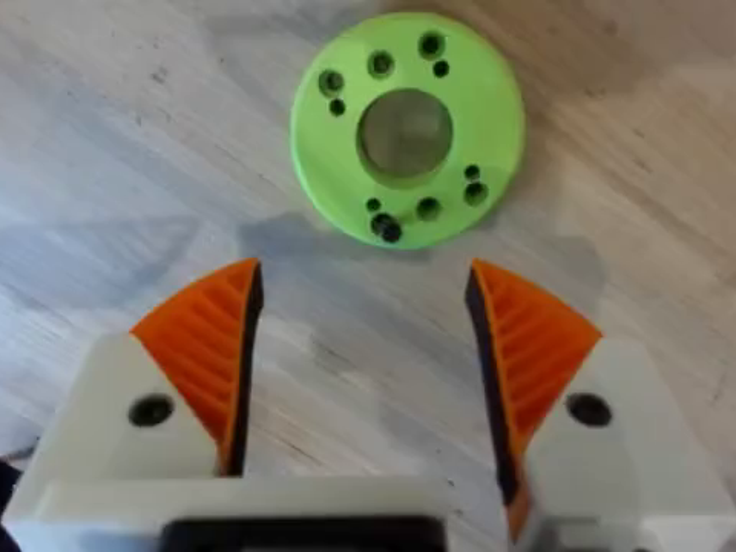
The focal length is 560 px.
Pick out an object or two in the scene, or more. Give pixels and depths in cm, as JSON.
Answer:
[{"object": "wooden table", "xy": [45, 170], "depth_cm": 24.3}, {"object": "lime disc", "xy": [410, 129], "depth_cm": 22.7}]

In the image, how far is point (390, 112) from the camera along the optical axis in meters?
0.225

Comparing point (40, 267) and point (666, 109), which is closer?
point (666, 109)

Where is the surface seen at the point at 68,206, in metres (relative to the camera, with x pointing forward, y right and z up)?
(0.249, -0.135, 0.031)

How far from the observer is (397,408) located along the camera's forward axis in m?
0.283

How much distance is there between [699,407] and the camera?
0.273m

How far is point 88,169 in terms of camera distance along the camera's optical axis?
241 millimetres

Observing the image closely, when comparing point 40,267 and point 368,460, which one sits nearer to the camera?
point 40,267

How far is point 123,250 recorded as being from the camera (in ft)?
0.841

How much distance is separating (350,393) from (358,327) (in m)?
0.038

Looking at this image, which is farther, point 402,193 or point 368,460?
point 368,460

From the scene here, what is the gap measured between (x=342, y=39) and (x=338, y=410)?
17.6cm

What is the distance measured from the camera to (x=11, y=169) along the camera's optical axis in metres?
0.243

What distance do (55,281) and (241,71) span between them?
0.136m

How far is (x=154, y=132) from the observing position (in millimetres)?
234

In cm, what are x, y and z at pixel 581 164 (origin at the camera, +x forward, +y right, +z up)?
(23.1, 8.8, 4.6)

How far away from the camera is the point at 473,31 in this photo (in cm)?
19.8

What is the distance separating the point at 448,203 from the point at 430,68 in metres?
0.051
